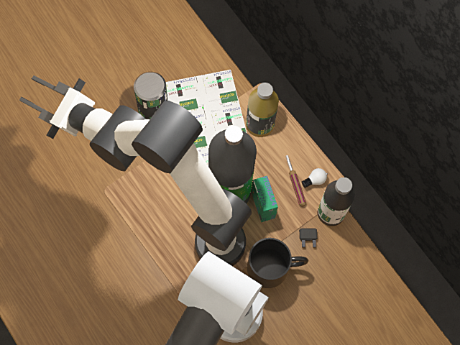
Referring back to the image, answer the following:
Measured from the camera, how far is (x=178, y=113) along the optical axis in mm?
1269

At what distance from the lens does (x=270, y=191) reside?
163.4 centimetres

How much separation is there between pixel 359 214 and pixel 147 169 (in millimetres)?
946

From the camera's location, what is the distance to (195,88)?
1778 mm

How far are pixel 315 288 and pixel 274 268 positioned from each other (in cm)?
9.1

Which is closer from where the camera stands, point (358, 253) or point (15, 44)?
point (358, 253)

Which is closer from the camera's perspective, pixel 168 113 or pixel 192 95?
pixel 168 113

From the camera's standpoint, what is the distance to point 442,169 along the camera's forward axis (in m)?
2.031

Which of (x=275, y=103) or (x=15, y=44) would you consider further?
(x=15, y=44)

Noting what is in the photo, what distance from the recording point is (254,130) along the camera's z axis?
1731 millimetres

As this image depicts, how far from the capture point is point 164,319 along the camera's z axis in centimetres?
161.9

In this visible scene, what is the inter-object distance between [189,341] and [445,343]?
68.2 centimetres

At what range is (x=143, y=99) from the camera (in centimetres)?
165.4

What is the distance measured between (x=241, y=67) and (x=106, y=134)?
130.3cm

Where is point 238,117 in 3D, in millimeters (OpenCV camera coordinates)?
(19, -118, 1757)

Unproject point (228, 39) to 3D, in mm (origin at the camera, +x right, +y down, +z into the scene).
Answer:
(-6, -434, 2671)

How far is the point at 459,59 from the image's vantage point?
5.535 ft

